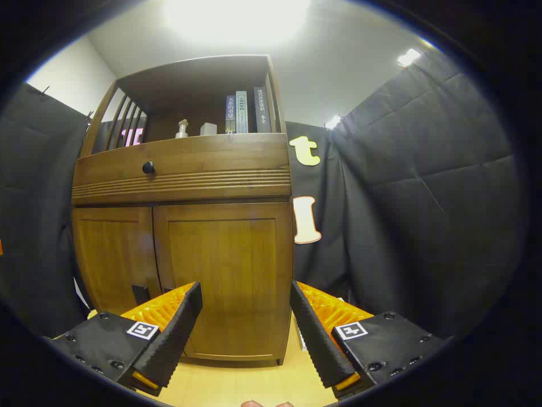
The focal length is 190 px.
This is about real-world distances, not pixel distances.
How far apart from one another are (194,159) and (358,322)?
0.358m

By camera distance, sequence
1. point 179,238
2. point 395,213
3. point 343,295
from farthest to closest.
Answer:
point 343,295, point 395,213, point 179,238

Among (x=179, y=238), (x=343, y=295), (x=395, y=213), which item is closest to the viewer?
(x=179, y=238)

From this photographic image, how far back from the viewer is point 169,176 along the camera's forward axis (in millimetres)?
307

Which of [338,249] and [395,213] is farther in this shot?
[338,249]

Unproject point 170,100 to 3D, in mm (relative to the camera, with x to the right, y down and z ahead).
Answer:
(-452, -563, 626)

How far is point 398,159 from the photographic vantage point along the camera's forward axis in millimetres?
632

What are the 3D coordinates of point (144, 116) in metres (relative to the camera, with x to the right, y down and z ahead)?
(-0.649, -0.539, 0.679)

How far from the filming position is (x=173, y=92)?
578 millimetres

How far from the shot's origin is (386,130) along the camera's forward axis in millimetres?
659

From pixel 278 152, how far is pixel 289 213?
0.437 feet

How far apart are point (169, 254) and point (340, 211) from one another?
947 mm

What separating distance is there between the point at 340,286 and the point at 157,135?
1.434 meters

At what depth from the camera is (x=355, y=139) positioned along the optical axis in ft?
2.870

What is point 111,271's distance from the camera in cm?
26.5

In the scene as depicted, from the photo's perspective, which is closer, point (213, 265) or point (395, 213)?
point (213, 265)

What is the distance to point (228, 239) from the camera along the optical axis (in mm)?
314

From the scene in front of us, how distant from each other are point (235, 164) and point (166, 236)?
20.5 centimetres

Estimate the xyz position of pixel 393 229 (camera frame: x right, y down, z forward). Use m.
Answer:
(0.575, 0.131, 0.695)

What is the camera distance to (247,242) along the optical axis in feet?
1.043

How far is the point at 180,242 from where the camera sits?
30.1 cm

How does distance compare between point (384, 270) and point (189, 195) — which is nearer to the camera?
point (189, 195)

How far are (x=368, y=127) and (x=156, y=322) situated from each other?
3.442 feet
